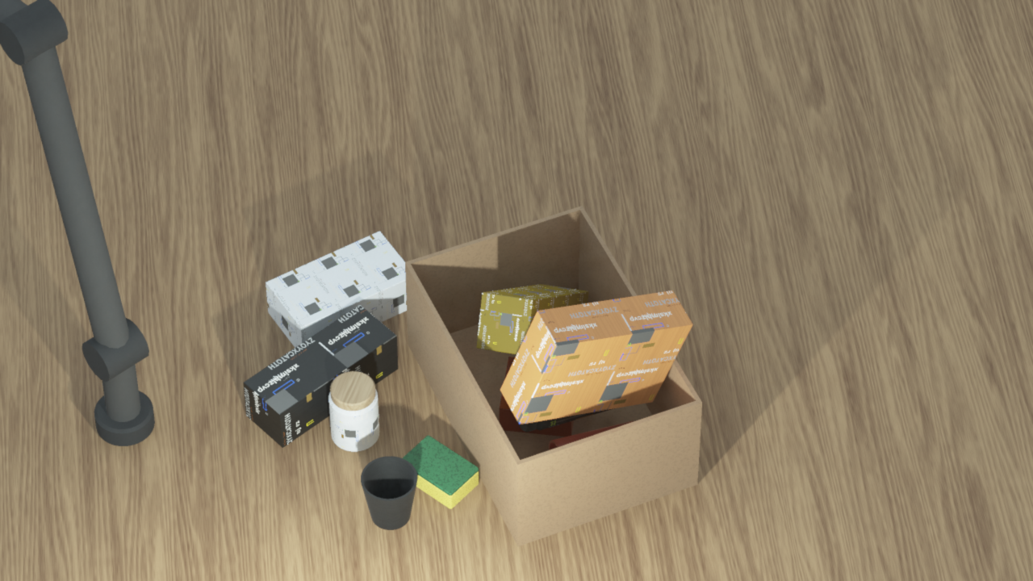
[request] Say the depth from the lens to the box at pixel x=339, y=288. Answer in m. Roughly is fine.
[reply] 4.8 metres
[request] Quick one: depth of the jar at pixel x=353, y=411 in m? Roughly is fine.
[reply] 4.7 metres
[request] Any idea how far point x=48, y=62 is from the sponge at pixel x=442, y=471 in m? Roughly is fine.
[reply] 0.8 metres
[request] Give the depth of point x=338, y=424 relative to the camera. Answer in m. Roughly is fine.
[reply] 4.7 metres
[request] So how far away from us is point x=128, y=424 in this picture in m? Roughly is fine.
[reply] 4.7 metres
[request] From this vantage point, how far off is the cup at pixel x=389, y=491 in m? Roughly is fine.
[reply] 4.7 metres
